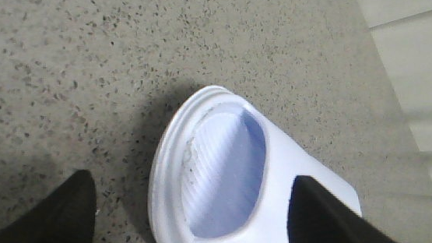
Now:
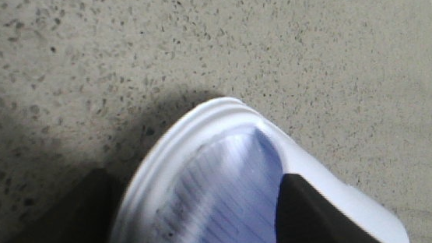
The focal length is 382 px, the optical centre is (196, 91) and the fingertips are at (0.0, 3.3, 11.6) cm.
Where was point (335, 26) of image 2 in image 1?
[297, 52]
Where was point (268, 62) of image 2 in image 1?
[249, 72]
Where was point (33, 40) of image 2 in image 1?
[101, 36]
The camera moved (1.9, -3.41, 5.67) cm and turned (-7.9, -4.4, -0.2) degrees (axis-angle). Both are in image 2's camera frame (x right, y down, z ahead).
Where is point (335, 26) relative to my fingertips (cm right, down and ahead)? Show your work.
Match in image 1: (297, 52)
Lens distortion: small
Without the rotation = (297, 52) rotated by (7.9, 4.4, 0.2) degrees = (332, -4)
Shift in y = -4 - 26 = -30 px
Pixels from centre = -4 - 91 = -95 px
Depth = (focal length × move down - pixels from centre × move ahead) / shift = (382 × (-3.41) - (-95) × 5.67) / (-30) = (-1302.62 - (-538.65)) / (-30) = -763.97 / (-30) = 25.5 cm
Right of the camera ≈ 9.1 cm
Down from the camera ≈ -4.2 cm
Offset = (right, down, depth) - fingertips = (9.1, -4.2, 25.5) - (0.0, 3.3, 11.6) = (9.1, -7.5, 13.9) cm
Would the fingertips close on that exact spot? no
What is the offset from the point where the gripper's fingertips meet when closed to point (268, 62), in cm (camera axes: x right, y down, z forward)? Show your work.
Match in image 1: (249, 72)
Lens distortion: small
Without the rotation = (249, 72) rotated by (7.9, 4.4, 0.2) degrees = (281, 18)
Shift in y = 18 - 62 = -44 px
Pixels from centre = 18 - 91 = -73 px
Depth = (focal length × move down - pixels from centre × move ahead) / shift = (382 × (-3.41) - (-73) × 5.67) / (-44) = (-1302.62 - (-413.91)) / (-44) = -888.71 / (-44) = 20.2 cm
Right of the camera = (x - centre x) × depth / focal length = (268 - 196) × 20.2 / 382 = 3.8 cm
Down from the camera = (y - centre y) × depth / focal length = (62 - 91) × 20.2 / 382 = -1.5 cm
Offset = (right, down, depth) - fingertips = (3.8, -1.5, 20.2) - (0.0, 3.3, 11.6) = (3.8, -4.8, 8.6) cm
Would the fingertips close on that exact spot? no
